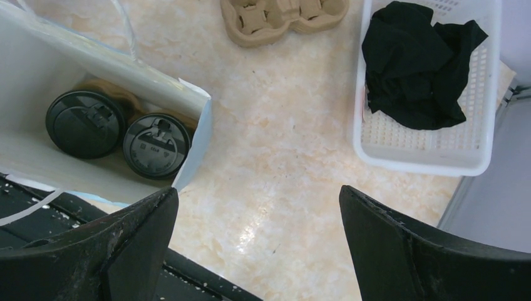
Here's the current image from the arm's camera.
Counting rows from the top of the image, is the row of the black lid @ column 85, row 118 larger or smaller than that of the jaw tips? smaller
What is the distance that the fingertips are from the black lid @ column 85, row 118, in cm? 29.5 cm
